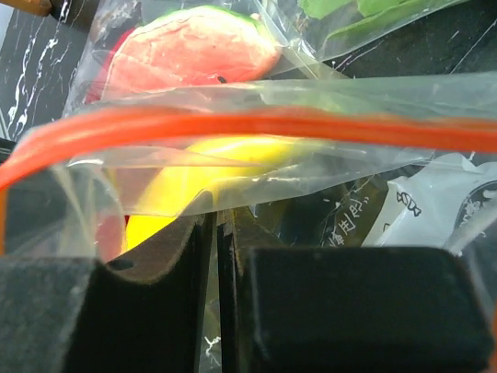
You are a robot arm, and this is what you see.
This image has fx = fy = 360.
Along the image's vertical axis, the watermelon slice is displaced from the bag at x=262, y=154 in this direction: up.
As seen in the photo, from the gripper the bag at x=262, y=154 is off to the right.
